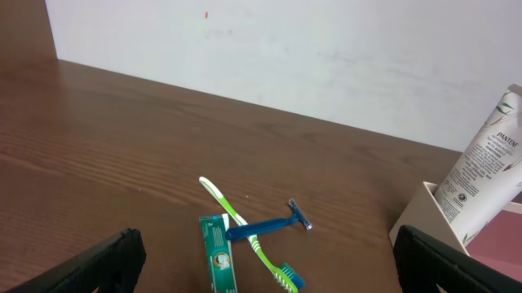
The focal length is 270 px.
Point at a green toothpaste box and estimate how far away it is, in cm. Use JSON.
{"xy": [214, 223], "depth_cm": 29.4}
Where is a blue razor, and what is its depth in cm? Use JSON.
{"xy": [236, 233], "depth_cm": 28.2}
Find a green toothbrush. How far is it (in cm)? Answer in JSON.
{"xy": [281, 277], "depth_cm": 25.5}
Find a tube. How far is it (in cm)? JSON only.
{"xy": [481, 185], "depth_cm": 24.2}
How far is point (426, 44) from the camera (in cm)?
50.7
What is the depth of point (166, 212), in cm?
30.8
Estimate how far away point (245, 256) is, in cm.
27.6
